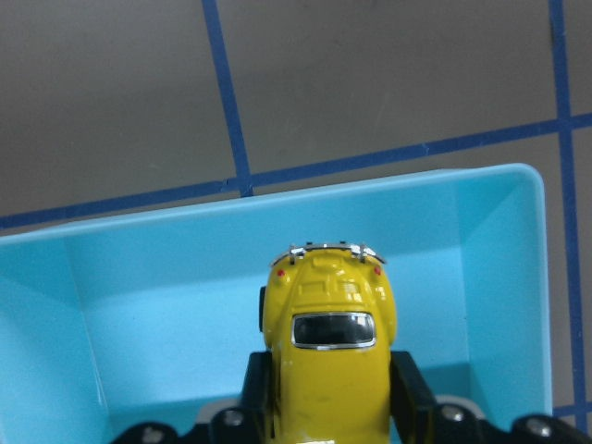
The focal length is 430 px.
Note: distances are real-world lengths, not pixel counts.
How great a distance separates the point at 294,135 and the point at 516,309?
186 millimetres

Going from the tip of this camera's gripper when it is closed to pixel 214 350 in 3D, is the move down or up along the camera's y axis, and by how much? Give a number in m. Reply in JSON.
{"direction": "down", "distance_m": 0.045}

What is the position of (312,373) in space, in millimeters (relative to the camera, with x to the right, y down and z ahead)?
(3, 47, 129)

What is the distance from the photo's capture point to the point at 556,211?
322 mm

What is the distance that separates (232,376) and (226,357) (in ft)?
0.06

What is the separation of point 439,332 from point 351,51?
224 mm

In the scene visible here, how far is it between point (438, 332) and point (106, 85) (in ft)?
1.03

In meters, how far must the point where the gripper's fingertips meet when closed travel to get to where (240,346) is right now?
0.20

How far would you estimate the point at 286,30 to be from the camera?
30.2 centimetres

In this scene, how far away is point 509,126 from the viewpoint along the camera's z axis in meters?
0.31

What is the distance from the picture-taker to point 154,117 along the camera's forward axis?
1.026 ft

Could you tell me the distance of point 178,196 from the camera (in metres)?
0.32

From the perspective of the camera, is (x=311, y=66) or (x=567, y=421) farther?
(x=567, y=421)

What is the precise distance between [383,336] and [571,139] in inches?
10.37

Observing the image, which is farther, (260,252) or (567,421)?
(567,421)

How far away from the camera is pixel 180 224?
32.4 centimetres

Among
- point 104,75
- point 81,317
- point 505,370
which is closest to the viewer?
point 505,370

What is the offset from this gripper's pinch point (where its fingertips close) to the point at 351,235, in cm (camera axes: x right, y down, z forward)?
(2.7, -4.8, 16.3)

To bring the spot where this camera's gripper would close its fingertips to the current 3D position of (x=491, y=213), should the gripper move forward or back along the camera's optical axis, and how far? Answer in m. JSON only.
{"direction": "forward", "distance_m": 0.112}

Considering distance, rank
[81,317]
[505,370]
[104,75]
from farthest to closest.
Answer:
[81,317]
[104,75]
[505,370]

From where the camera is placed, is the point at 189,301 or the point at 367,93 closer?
the point at 367,93

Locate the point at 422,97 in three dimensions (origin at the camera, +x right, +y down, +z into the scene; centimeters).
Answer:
(8.7, -8.8, 30.8)

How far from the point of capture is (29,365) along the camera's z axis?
276 millimetres

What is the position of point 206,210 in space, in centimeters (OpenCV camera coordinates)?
(-5.4, -0.5, 24.5)

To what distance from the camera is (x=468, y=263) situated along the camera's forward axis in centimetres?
31.6

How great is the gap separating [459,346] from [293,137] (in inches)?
8.26

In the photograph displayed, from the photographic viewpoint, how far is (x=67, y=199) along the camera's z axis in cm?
32.3
